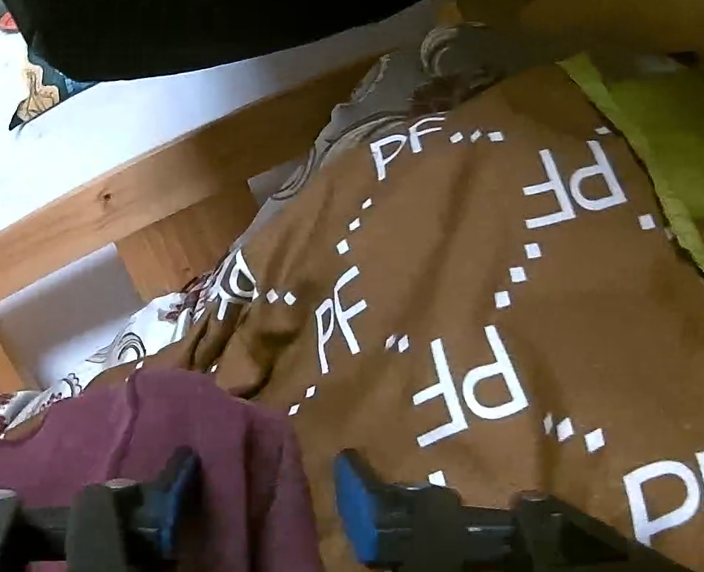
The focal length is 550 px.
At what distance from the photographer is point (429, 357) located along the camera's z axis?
0.16 m

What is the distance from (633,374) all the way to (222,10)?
0.620 ft

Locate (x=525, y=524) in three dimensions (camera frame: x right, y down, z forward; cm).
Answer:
(2.8, 3.5, 7.7)

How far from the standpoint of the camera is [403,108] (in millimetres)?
278

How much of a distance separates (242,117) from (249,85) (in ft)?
0.24

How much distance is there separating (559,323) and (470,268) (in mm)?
34

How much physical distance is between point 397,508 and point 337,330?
4.37 inches

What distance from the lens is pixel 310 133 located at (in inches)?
16.59

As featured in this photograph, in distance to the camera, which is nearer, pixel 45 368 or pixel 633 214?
pixel 633 214

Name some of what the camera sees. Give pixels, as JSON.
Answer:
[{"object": "garment", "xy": [142, 448]}]

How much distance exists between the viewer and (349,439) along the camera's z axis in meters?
0.17

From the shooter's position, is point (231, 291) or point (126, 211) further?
point (126, 211)

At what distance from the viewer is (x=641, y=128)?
0.16 metres

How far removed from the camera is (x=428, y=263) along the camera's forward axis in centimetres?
17.3

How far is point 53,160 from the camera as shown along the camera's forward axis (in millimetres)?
457

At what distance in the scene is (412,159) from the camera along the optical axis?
0.20 m

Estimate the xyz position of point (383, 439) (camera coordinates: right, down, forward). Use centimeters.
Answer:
(1.0, 4.4, 15.8)

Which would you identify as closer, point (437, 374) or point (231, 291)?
point (437, 374)
